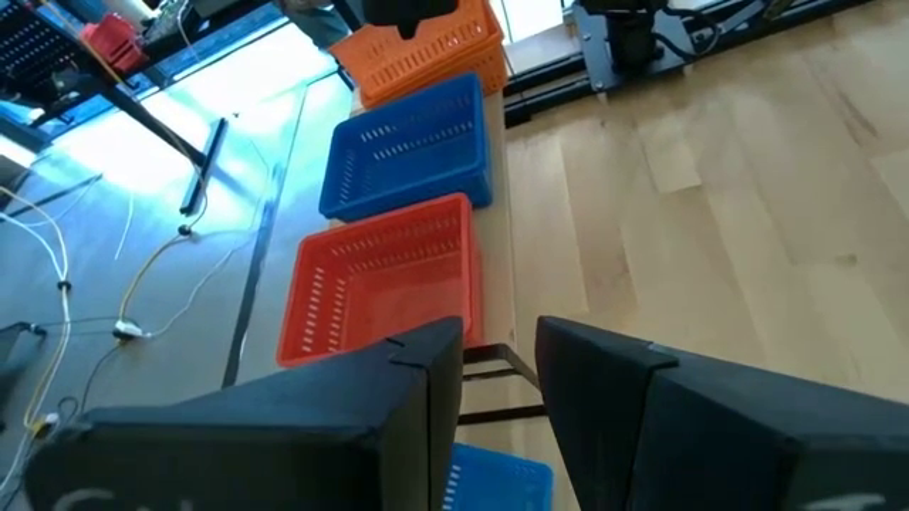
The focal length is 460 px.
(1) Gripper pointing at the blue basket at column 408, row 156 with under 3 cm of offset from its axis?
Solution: nope
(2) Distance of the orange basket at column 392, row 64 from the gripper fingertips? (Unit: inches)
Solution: 16.6 in
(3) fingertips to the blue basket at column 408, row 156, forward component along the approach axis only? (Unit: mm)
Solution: 387 mm
